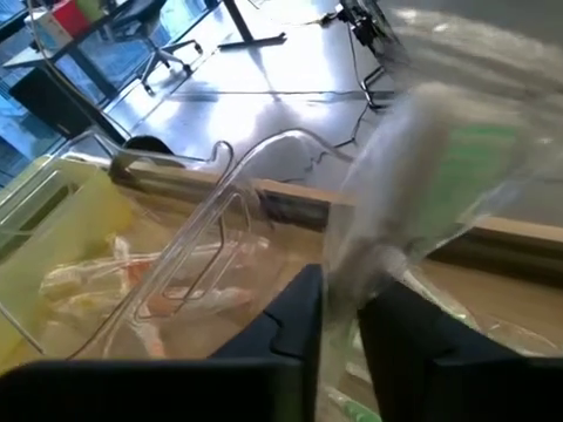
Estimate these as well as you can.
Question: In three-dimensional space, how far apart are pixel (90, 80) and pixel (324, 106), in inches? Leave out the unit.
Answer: 94.3

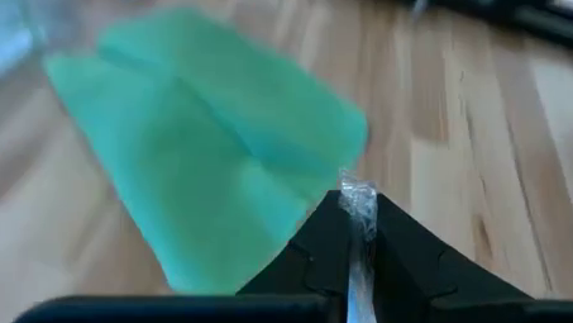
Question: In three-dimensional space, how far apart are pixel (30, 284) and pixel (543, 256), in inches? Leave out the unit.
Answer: 11.6

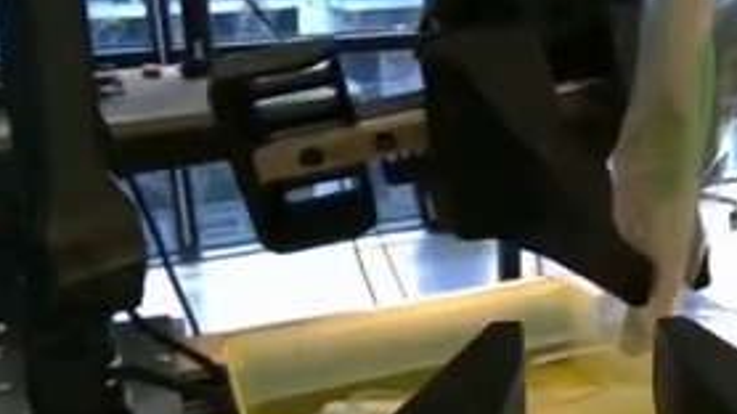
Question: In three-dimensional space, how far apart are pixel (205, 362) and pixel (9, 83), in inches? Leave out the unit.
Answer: 9.0

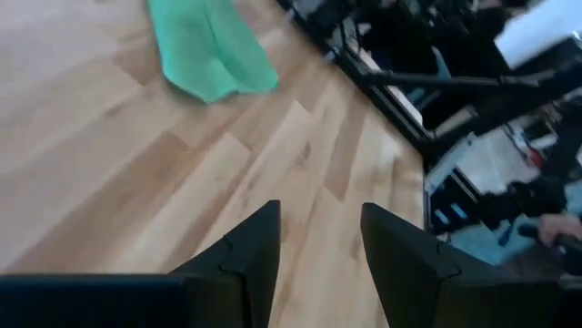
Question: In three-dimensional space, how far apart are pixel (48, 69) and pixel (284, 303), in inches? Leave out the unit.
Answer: 11.1

